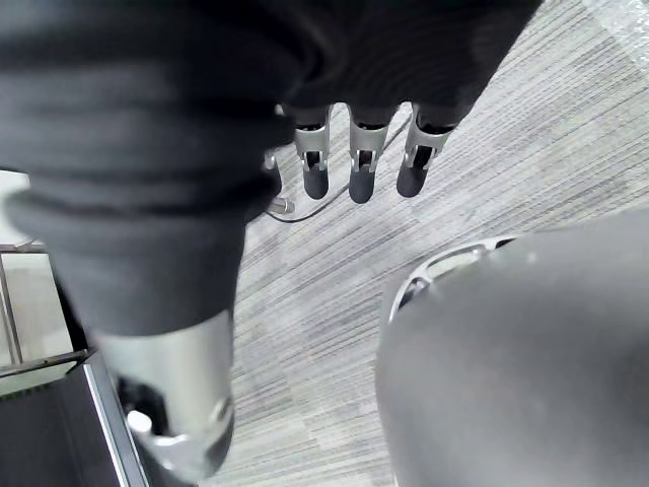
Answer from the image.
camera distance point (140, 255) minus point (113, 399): -90.3 centimetres
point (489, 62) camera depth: 7.5 centimetres
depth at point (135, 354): 6.5 centimetres
